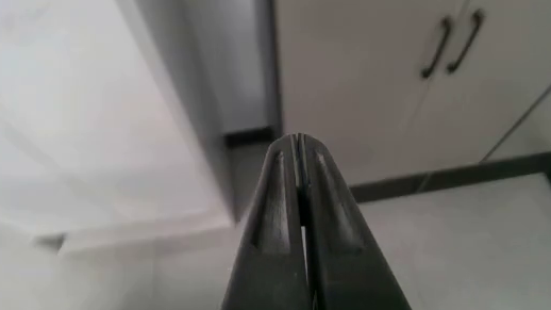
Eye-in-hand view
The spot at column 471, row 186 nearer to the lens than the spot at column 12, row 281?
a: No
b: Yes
a
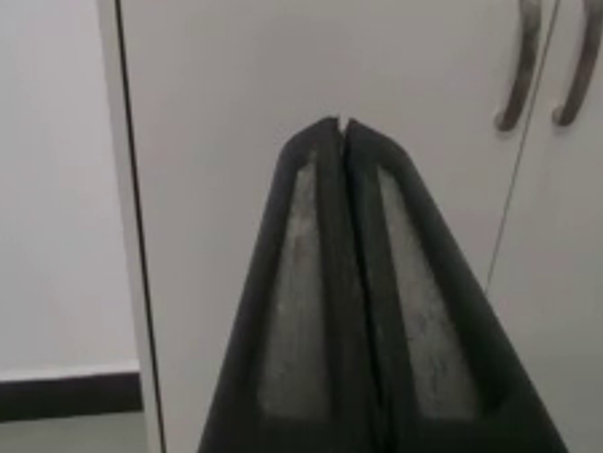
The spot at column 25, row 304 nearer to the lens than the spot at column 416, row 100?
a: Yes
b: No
b
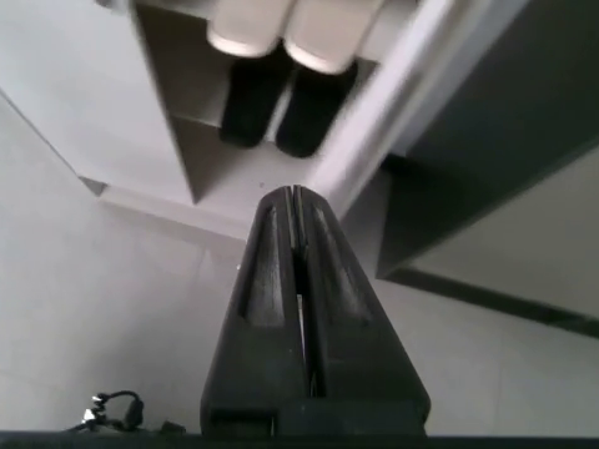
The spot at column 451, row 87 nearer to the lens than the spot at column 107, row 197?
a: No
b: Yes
b
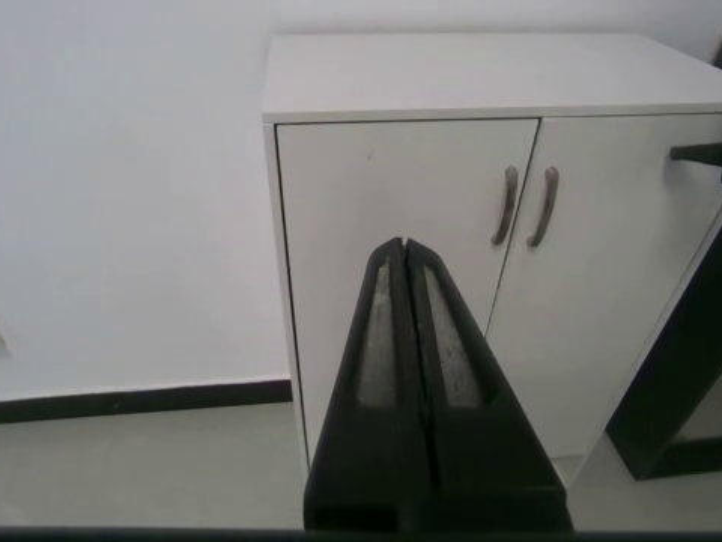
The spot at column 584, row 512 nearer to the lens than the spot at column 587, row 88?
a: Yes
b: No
b
